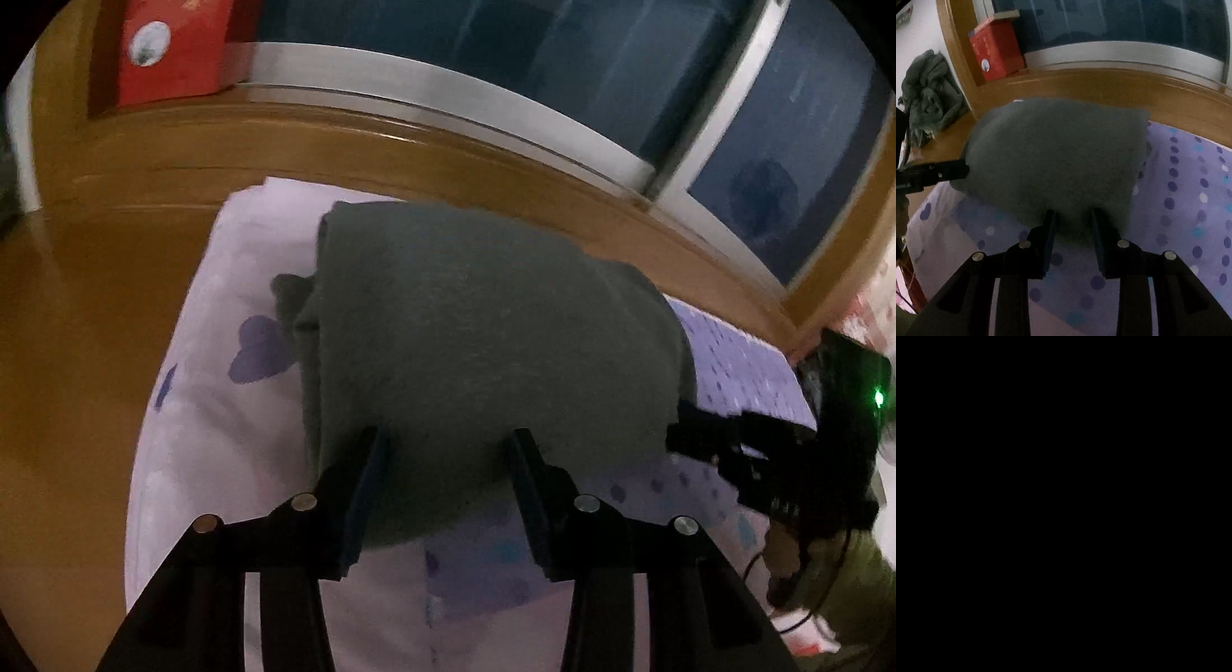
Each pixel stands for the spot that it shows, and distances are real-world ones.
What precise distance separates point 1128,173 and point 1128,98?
6.25 inches

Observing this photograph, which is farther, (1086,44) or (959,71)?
(959,71)

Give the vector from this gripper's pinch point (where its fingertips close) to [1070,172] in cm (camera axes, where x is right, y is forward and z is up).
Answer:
(-0.1, 2.8, 3.8)

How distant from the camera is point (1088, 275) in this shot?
119 mm

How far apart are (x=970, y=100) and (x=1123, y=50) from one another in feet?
2.058

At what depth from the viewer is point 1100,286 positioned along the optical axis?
109 mm

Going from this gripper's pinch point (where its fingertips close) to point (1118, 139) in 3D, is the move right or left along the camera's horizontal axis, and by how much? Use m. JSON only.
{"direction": "right", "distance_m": 0.052}

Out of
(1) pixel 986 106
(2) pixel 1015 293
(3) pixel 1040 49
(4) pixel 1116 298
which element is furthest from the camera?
(1) pixel 986 106

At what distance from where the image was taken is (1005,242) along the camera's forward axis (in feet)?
0.513

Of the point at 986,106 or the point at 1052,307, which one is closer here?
the point at 1052,307

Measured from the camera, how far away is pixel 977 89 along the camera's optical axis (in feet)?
1.582

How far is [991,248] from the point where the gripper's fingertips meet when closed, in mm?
108

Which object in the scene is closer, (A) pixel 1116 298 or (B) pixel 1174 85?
(A) pixel 1116 298

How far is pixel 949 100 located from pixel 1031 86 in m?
0.605

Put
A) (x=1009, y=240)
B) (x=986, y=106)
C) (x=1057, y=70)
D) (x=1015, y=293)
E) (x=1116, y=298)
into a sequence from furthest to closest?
(x=986, y=106)
(x=1057, y=70)
(x=1009, y=240)
(x=1116, y=298)
(x=1015, y=293)

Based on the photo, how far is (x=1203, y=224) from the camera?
4.48 inches

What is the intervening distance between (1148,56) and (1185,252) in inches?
15.51

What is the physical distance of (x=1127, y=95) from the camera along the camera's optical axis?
9.00 inches

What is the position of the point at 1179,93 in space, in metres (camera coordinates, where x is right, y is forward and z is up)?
(0.170, 0.170, 0.114)

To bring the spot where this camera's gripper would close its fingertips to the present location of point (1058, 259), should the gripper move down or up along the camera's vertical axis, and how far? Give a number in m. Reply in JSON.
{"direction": "down", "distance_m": 0.047}

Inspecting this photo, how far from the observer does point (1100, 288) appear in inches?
4.27

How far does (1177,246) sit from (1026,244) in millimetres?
139

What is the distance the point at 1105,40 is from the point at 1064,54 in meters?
0.142

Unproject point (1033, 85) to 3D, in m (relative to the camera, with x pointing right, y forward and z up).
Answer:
(-0.070, 0.323, 0.190)

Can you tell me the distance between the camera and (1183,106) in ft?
0.586

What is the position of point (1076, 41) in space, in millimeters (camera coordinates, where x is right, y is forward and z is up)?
(29, 336, 354)

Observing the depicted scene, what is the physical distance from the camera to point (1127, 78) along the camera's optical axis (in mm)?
207
